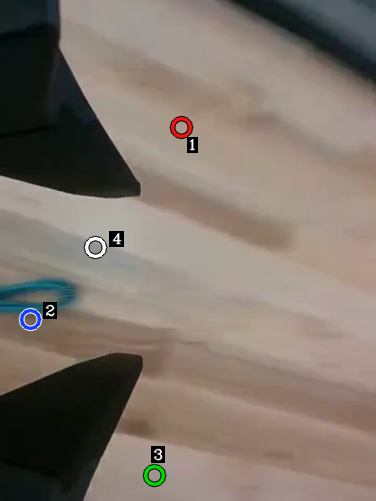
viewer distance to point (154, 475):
25.7cm
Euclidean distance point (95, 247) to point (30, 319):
7.0cm
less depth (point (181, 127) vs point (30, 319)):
point (30, 319)
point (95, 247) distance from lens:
26.5cm
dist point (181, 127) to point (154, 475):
28.3cm
